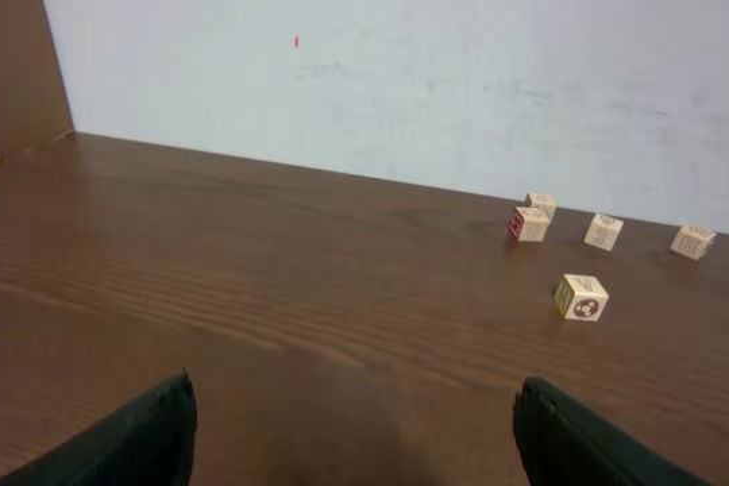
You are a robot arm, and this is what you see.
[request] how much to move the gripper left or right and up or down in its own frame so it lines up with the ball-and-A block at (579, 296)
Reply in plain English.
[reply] Move 19.0 cm to the right and 13.3 cm down.
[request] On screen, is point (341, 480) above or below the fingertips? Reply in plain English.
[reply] Point (341, 480) appears below the fingertips in the image.
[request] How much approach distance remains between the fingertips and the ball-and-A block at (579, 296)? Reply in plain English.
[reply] Estimated 24.6 cm.
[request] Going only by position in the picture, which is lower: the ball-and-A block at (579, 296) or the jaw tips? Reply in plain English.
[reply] In the picture, the jaw tips appear lower than the ball-and-A block at (579, 296).
